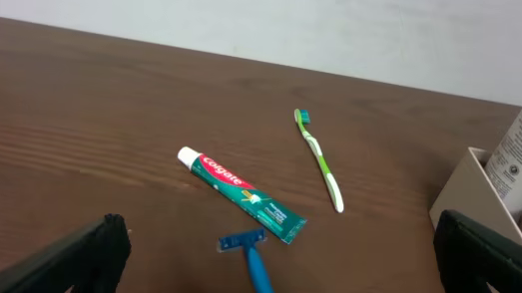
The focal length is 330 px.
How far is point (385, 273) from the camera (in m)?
0.280
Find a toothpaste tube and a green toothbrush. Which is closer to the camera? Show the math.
Toothpaste tube: at (283, 222), depth ≈ 29.3 cm
Green toothbrush: at (301, 117), depth ≈ 45.0 cm
Depths: 29.3 < 45.0
Closer: toothpaste tube
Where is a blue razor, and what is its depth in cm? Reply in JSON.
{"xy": [244, 239], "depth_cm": 28.1}
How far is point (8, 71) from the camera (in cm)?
44.7
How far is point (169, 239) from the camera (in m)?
0.272
